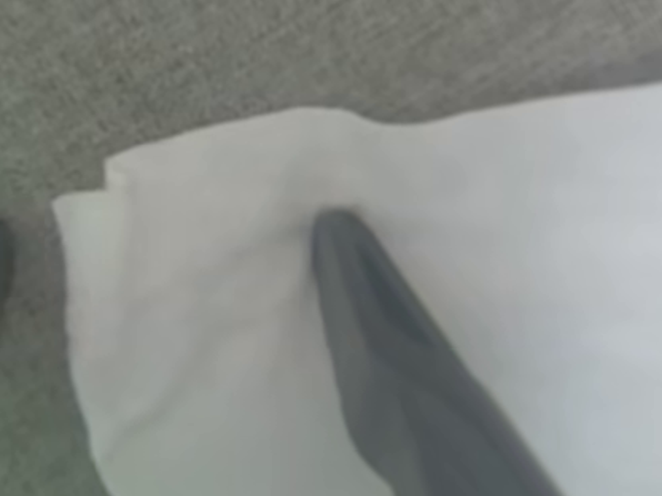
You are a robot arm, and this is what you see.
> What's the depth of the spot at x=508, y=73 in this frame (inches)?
Around 4.6 in
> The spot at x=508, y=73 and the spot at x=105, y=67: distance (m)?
Around 0.058 m
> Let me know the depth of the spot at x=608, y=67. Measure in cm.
Around 12.0 cm
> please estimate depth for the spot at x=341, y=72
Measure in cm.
Around 11.1 cm
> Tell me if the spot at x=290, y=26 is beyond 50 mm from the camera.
Yes
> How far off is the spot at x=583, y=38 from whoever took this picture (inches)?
Around 4.6 in
